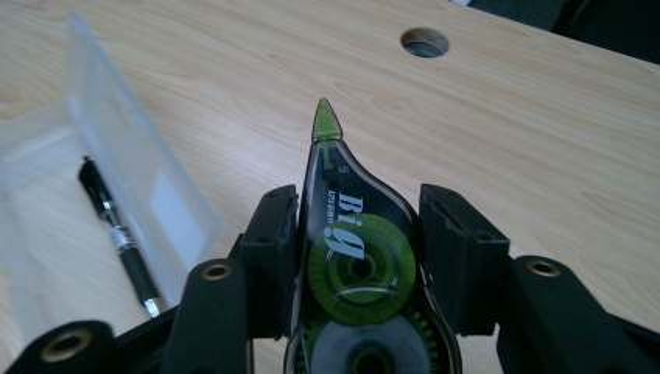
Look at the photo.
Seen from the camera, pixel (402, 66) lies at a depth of 32.5 centimeters.
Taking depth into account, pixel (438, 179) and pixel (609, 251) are 12.3 centimeters apart.
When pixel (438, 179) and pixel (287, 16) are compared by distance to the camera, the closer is pixel (438, 179).
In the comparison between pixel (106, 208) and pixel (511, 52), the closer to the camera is pixel (106, 208).
